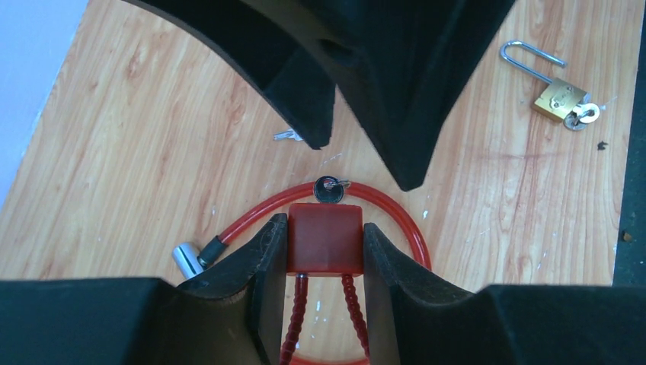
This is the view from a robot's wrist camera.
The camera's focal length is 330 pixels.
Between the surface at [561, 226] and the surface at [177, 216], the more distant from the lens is the surface at [177, 216].
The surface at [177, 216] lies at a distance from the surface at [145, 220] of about 44 millimeters.
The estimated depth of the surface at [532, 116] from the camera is 277 millimeters.
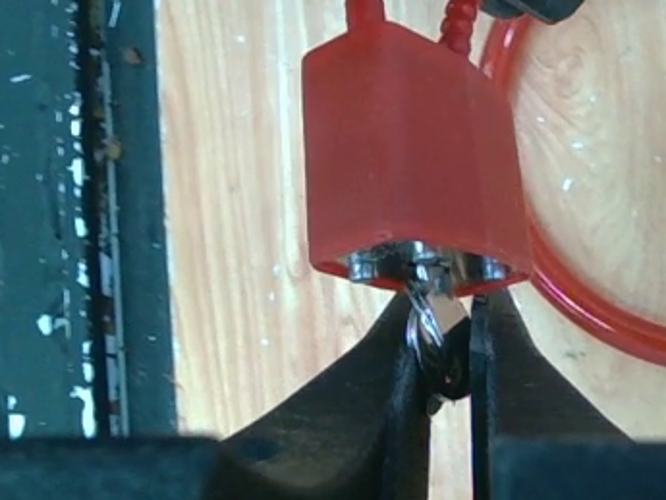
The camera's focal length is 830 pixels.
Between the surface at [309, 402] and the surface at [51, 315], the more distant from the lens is the surface at [51, 315].
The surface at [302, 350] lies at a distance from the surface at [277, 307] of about 19 millimeters.
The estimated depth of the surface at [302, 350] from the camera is 322 millimeters.
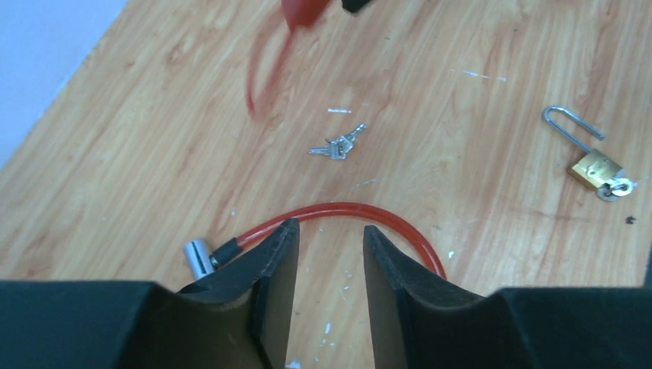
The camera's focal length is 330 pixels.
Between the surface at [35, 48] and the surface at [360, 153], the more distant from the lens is the surface at [35, 48].
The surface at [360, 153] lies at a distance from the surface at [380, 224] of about 78 millimeters.
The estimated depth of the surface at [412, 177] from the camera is 321 millimeters.
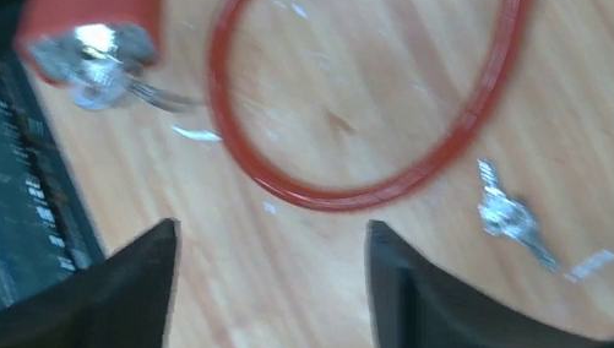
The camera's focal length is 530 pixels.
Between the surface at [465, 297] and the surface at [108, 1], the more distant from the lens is the surface at [108, 1].
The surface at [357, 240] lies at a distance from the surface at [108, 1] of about 228 millimeters.
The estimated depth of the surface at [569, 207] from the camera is 287 millimeters.
